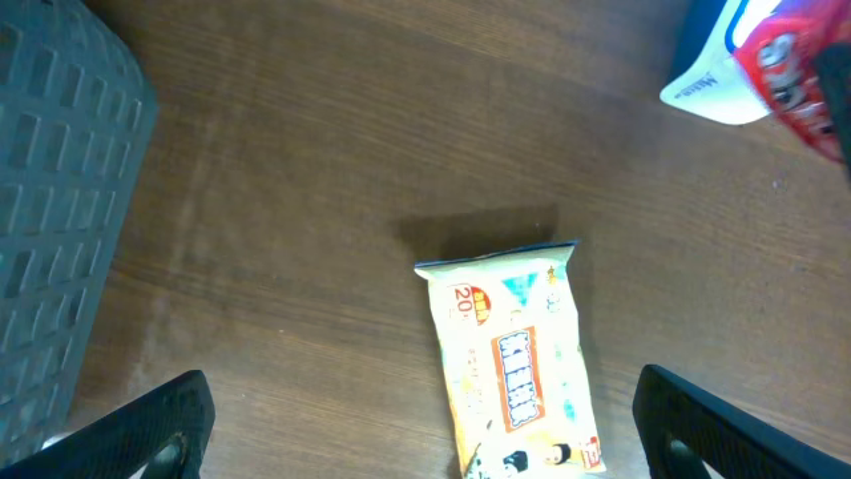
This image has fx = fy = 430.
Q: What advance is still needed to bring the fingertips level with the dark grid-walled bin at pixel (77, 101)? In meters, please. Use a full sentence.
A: Counting only the direction the gripper points, the dark grid-walled bin at pixel (77, 101) is ahead of the jaw tips by 0.179 m.
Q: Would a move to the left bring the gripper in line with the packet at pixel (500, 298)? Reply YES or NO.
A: NO
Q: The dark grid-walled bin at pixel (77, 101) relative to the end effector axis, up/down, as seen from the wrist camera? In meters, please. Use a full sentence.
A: To bring the jaws onto the dark grid-walled bin at pixel (77, 101) vertically in the wrist view, the gripper should travel 0.037 m up.
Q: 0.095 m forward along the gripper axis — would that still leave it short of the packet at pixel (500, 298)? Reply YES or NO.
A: YES
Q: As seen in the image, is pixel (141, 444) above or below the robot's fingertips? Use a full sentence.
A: Pixel (141, 444) appears below the robot's fingertips in the image.
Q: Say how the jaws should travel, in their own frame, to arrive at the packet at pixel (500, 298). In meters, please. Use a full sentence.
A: In the end effector's own frame, reaching the packet at pixel (500, 298) takes a move of 0.060 m right, 0.122 m down and 0.221 m forward.
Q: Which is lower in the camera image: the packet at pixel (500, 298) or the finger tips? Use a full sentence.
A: The finger tips are lower in the camera image.
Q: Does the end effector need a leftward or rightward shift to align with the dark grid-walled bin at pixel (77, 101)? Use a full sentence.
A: Aligning the TCP with the dark grid-walled bin at pixel (77, 101) requires a shift to the left.
